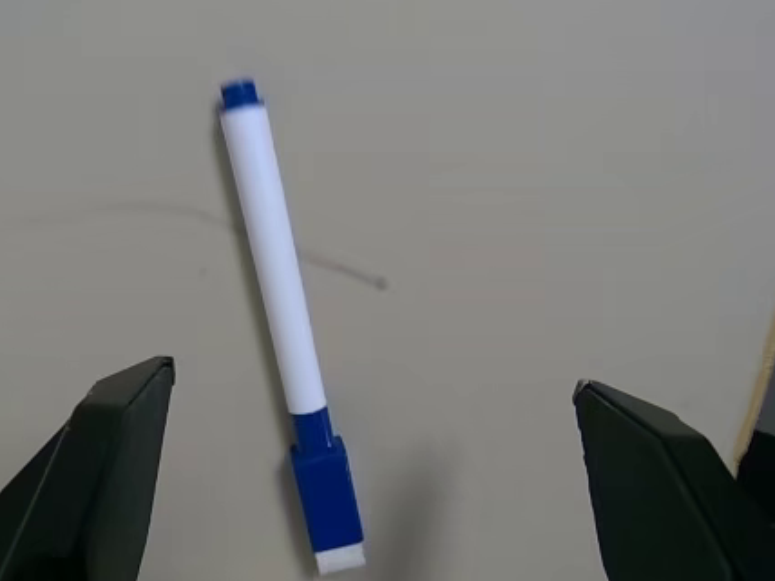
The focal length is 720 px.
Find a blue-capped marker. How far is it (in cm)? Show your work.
Pixel: (283, 317)
Edges: (237, 82), (343, 571)
Apparent span = sqrt((343 - 237)**2 + (571 - 82)**2) = 500 px
Real span ~ 12.6 cm
Distance from the camera = focal length * real span / apparent span = 720 * 12.6 / 500 = 18.1 cm
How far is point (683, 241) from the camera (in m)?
0.185
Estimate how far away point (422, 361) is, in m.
0.185
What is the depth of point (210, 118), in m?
0.164
